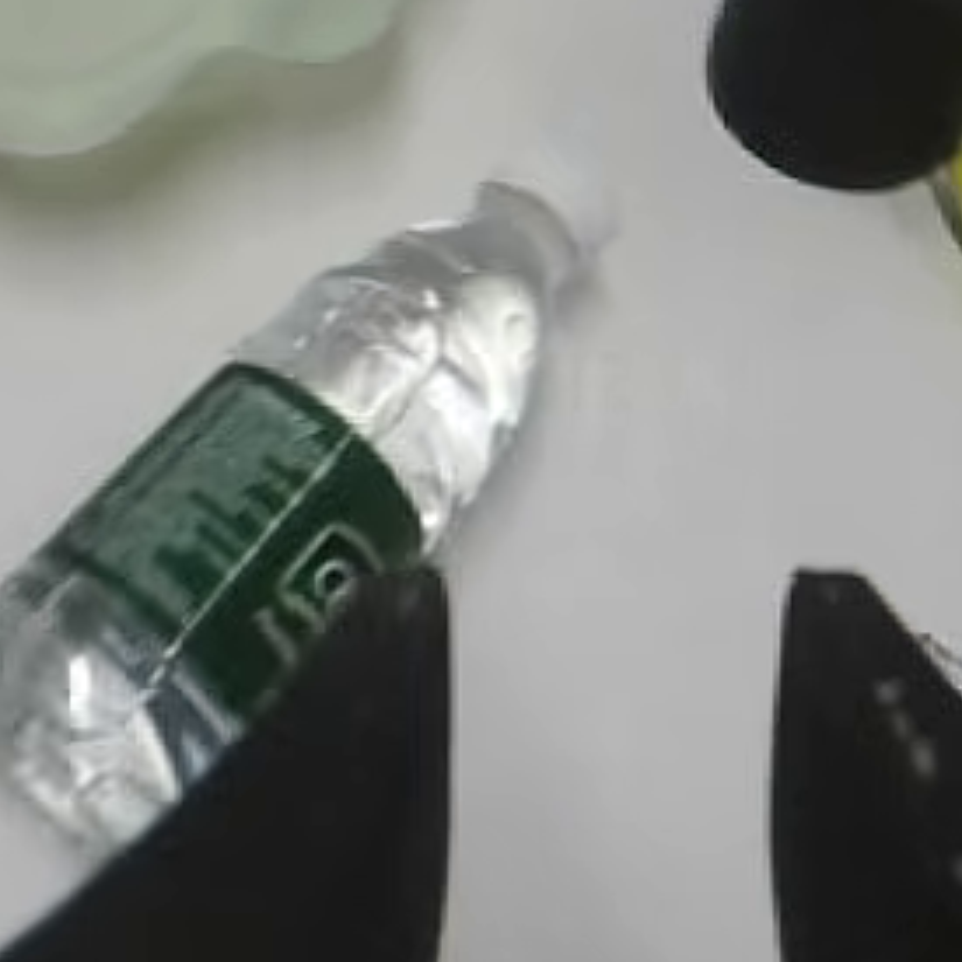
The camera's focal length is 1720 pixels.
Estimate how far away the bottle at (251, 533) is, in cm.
36.8
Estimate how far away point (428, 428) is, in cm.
35.6
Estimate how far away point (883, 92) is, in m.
0.435
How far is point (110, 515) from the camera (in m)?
0.326
